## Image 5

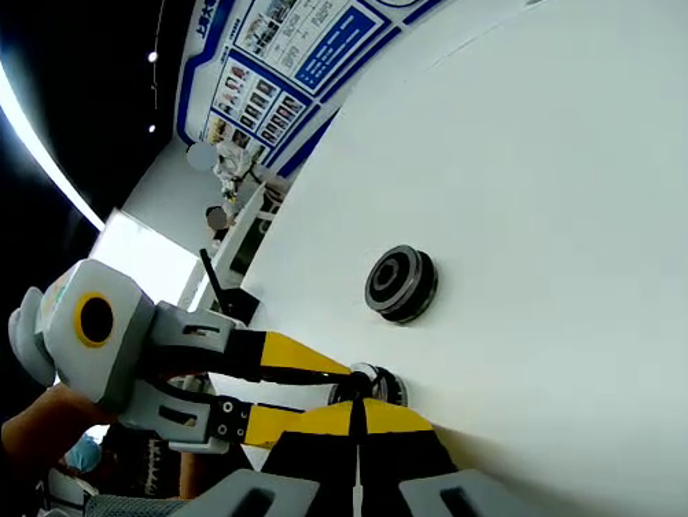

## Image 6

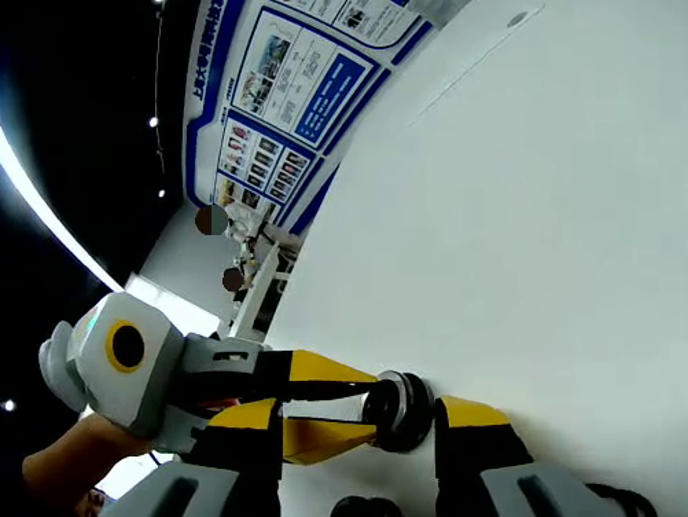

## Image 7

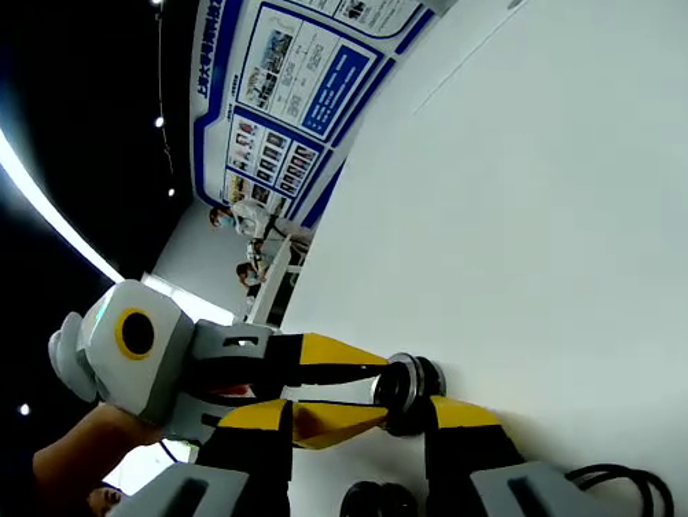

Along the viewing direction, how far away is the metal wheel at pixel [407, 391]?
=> ~12.6 centimeters
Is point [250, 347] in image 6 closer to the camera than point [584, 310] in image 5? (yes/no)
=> No
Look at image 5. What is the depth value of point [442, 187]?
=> ~19.8 centimeters
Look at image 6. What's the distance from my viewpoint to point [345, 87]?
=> ~210.7 centimeters
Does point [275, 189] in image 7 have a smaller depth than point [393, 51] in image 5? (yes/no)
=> No
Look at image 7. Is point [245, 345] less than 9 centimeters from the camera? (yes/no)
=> No
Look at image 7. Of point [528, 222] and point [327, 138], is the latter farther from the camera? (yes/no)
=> Yes
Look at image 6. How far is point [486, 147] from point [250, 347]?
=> ~21.9 centimeters
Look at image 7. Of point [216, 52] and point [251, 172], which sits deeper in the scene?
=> Point [251, 172]
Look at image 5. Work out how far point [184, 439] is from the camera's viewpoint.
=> ~10.9 centimeters
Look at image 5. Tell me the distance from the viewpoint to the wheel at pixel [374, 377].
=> ~13.2 centimeters
